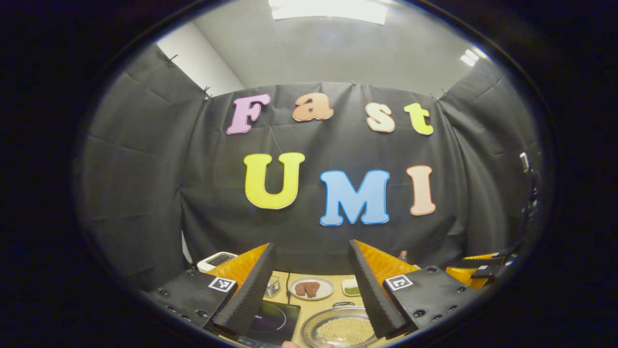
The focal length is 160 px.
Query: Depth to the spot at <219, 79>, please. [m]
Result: Its depth is about 1.368 m.
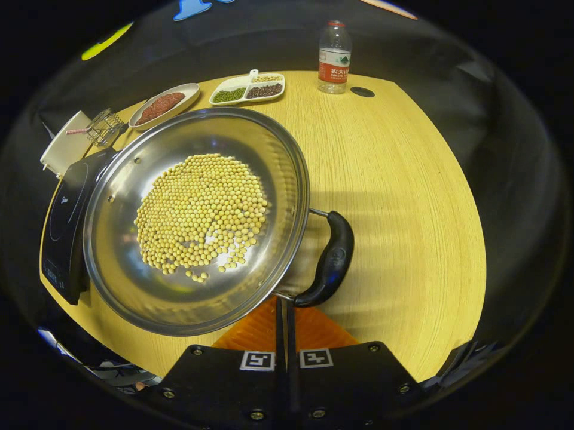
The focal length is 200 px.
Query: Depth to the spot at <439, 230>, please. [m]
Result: Its depth is about 0.184 m.
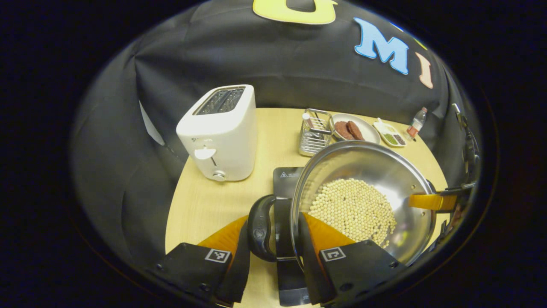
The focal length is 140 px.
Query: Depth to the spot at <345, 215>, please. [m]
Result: Its depth is about 0.173 m.
